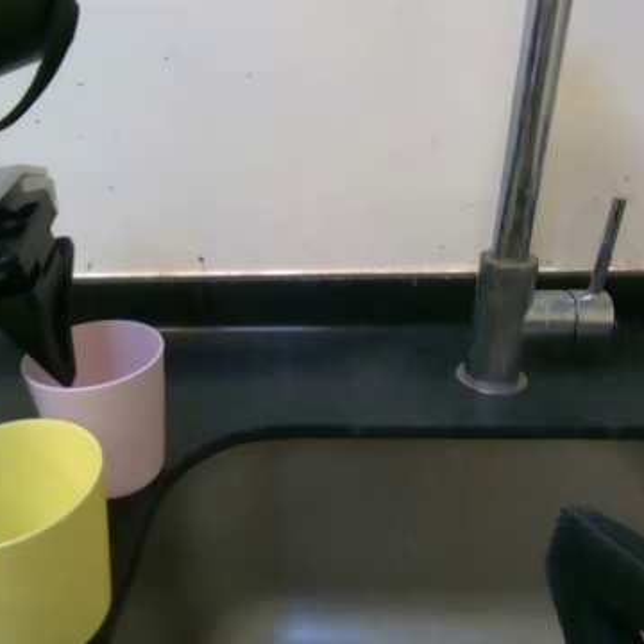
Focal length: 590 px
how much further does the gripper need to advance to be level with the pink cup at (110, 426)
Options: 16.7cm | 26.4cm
16.7cm
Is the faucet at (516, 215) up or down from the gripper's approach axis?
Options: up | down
down
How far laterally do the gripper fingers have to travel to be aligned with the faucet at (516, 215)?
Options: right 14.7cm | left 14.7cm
right 14.7cm
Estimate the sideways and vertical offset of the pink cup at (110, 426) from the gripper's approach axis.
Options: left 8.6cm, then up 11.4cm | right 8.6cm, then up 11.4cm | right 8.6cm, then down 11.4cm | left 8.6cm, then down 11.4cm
left 8.6cm, then down 11.4cm
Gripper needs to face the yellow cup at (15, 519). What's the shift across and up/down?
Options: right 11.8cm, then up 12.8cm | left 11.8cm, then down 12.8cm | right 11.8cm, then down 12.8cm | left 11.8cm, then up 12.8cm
left 11.8cm, then down 12.8cm
